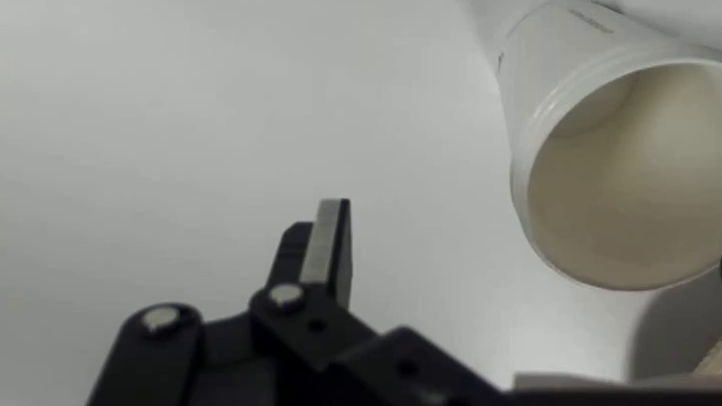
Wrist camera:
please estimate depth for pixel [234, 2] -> 0.260 m
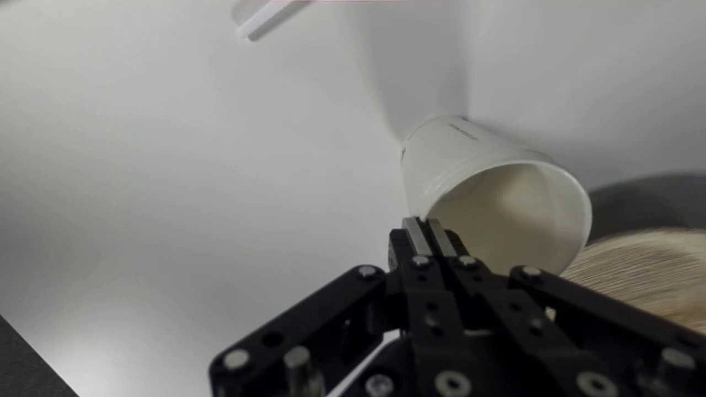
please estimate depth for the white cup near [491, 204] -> 0.237 m
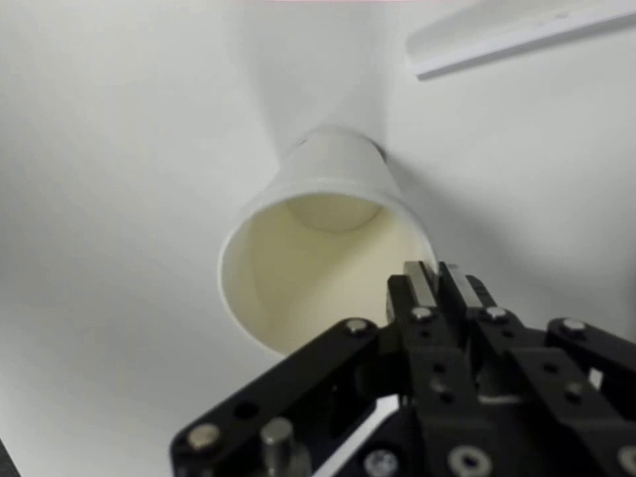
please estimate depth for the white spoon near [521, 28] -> 0.198 m
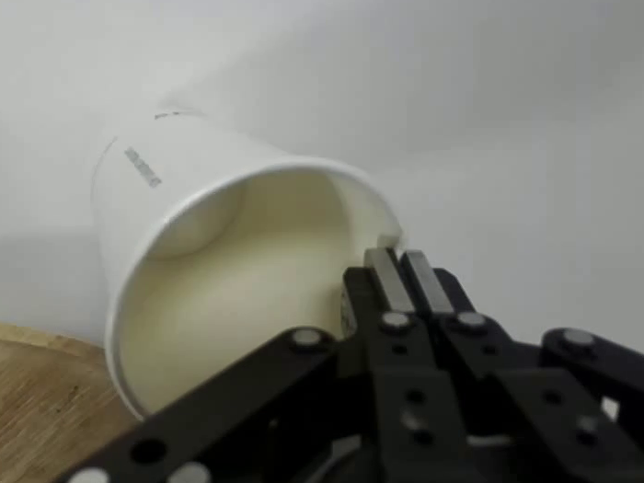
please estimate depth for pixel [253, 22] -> 0.210 m
